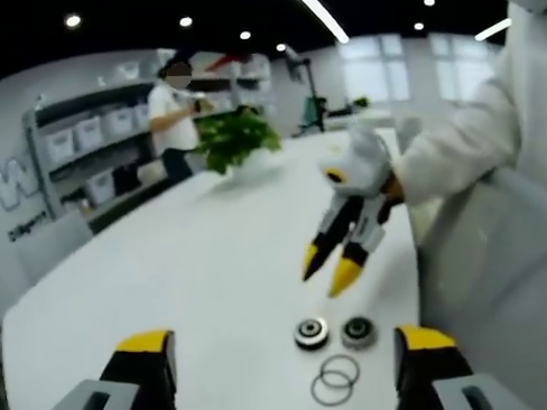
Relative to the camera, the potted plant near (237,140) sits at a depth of 0.9 m.
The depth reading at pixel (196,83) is 2.7 m.
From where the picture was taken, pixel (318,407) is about 0.2 m away.
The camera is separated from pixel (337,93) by 4.4 m.
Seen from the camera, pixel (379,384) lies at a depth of 0.2 m.
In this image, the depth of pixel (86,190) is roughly 1.8 m.
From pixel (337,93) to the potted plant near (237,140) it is 4.4 m.
